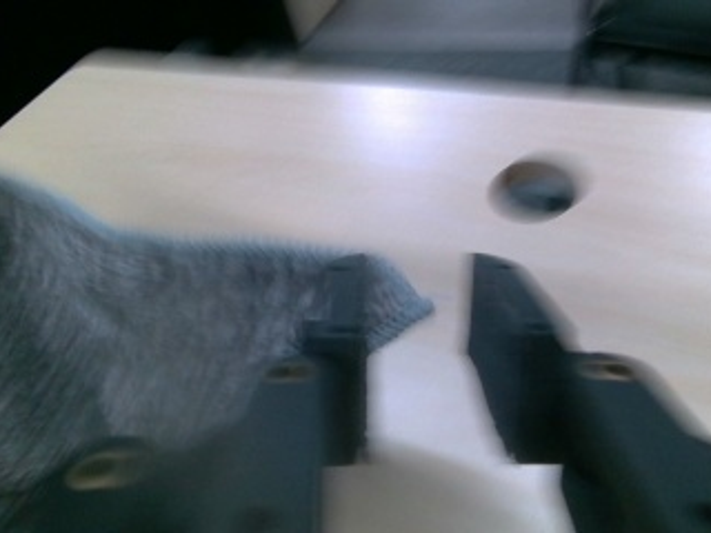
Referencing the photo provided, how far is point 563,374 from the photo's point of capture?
7.0 cm

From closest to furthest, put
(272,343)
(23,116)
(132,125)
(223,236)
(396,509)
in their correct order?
(396,509)
(272,343)
(223,236)
(132,125)
(23,116)

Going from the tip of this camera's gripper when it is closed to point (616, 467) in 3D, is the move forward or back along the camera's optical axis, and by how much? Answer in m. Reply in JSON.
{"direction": "back", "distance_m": 0.059}

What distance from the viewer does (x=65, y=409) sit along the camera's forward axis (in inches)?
9.80

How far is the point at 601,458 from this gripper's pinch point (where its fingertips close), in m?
0.060

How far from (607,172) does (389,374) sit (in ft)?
0.524

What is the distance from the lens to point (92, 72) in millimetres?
505

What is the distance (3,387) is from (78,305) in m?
0.052

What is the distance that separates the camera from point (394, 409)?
0.219 m

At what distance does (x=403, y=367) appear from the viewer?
228 millimetres

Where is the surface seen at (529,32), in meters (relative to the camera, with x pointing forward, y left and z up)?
(1.272, -0.470, 0.631)

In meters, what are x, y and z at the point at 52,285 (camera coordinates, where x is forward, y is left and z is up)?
(0.268, 0.164, -0.010)

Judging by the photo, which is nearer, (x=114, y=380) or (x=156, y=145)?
(x=114, y=380)

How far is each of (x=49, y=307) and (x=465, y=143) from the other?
0.254 metres

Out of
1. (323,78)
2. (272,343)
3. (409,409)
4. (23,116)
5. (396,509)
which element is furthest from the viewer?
(23,116)

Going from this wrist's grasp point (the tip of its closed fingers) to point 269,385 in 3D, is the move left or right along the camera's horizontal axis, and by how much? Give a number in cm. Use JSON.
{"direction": "left", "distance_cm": 2.6}

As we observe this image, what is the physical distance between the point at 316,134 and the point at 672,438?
0.317 m

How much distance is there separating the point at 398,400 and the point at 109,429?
5.72 inches

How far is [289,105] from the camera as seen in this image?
374 mm

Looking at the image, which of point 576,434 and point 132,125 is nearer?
point 576,434

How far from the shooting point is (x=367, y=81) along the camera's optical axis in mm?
362

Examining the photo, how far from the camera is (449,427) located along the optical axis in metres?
0.207

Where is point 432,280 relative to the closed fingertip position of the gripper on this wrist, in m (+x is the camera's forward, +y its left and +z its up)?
(0.138, -0.026, -0.001)

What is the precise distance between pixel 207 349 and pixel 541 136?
0.224m

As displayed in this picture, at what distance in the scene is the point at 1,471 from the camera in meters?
0.233

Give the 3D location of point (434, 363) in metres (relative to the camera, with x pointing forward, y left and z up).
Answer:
(0.225, -0.037, -0.045)

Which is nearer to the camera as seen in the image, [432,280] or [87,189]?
[432,280]
